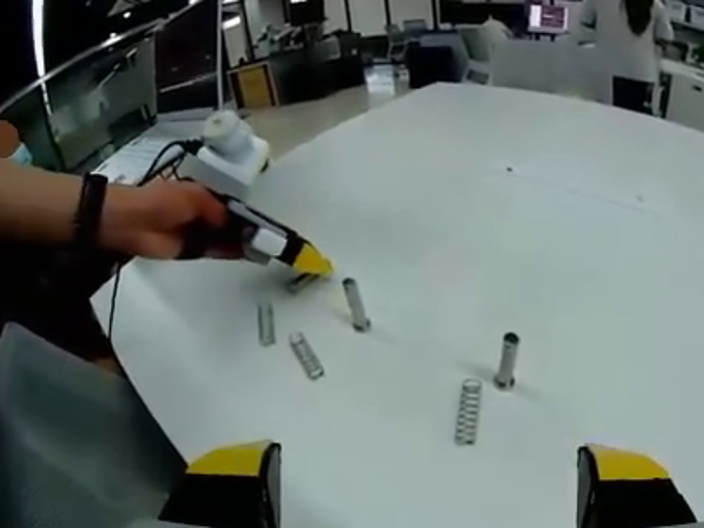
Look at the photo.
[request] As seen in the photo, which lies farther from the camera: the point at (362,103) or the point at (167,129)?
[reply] The point at (362,103)
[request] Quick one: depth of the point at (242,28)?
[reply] About 199.2 in
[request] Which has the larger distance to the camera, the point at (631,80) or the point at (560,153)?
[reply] The point at (631,80)
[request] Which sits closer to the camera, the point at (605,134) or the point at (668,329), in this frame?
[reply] The point at (668,329)
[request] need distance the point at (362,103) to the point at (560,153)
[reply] About 155.2 in
